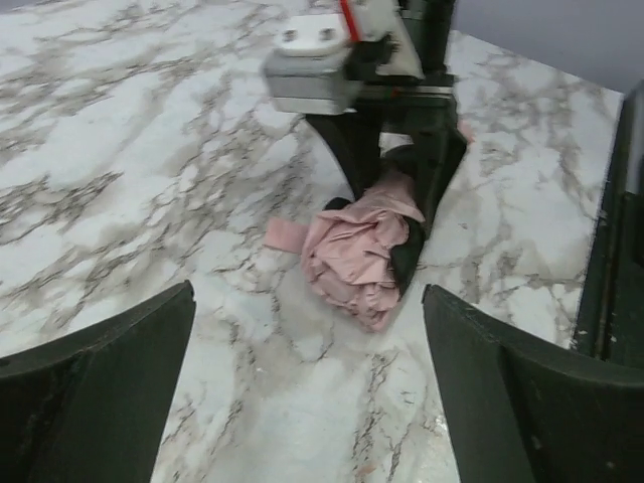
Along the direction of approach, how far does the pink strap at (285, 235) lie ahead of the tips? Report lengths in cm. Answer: Approx. 12.7 centimetres
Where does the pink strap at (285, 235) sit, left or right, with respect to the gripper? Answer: Left
